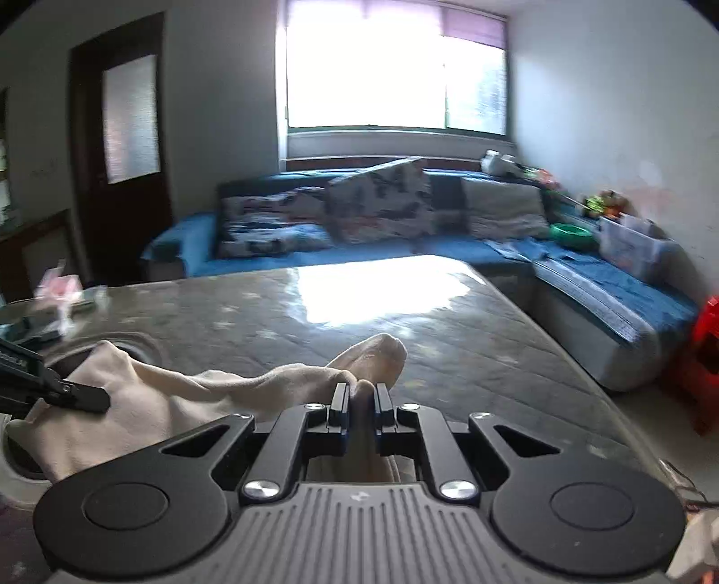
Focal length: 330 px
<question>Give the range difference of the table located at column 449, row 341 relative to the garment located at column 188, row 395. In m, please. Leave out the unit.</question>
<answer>0.21</answer>
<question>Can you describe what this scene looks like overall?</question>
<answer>It is a living room with pale walls, seen over a black gripper in the foreground. A piece of cream fabric is being held above a table with a shiny, quilted-looking surface. Behind it are a blue corner sofa with cushions, a bright window and a dark door.</answer>
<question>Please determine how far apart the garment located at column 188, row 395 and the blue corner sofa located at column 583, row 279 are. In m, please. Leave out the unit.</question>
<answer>1.64</answer>
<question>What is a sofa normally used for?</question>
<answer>It is used for sitting or lounging on.</answer>
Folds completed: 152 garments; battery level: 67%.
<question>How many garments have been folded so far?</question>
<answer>152 garments</answer>
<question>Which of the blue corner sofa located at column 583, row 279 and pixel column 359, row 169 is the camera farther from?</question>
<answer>pixel column 359, row 169</answer>
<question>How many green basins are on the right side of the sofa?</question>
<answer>One</answer>
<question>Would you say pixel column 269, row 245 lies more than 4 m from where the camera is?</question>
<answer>no</answer>
